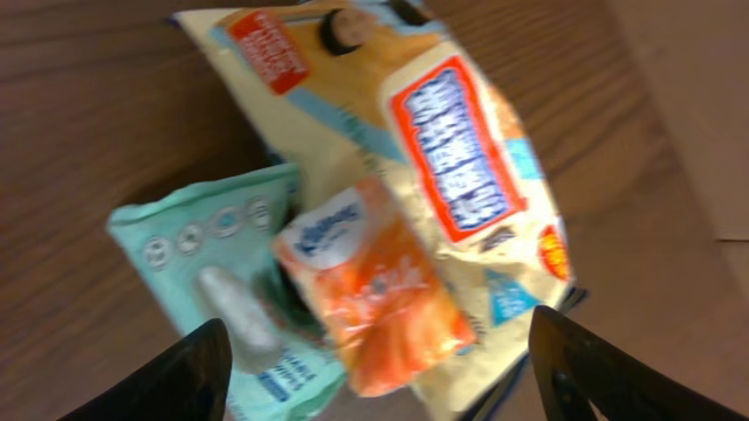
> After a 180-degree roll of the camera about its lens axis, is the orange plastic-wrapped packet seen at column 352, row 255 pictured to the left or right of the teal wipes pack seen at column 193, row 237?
Left.
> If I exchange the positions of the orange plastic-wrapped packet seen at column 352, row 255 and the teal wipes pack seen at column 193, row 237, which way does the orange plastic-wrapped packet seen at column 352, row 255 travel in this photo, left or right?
Left.
